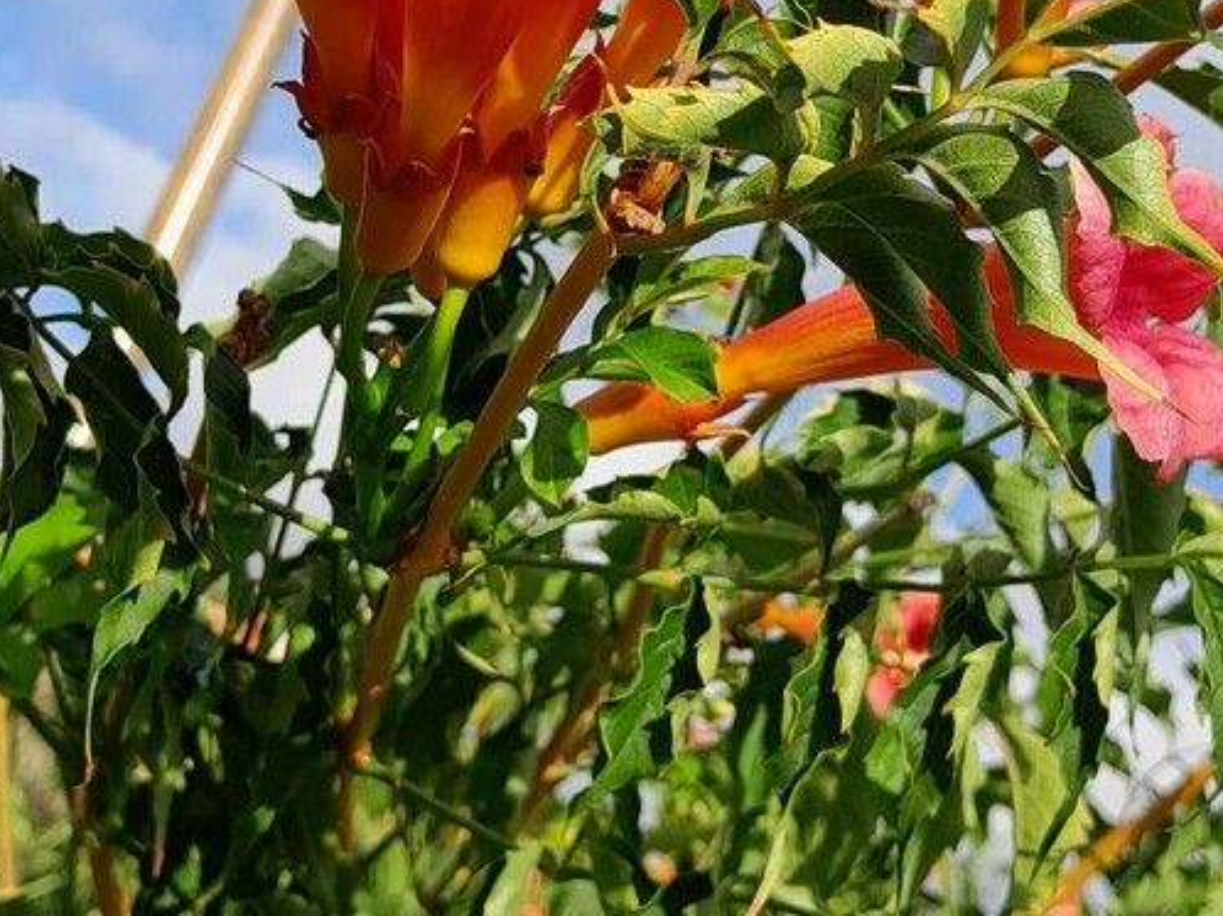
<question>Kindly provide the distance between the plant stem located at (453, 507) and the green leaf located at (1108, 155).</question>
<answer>roughly 0.120 m</answer>
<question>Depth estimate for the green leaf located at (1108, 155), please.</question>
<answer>roughly 0.359 m</answer>
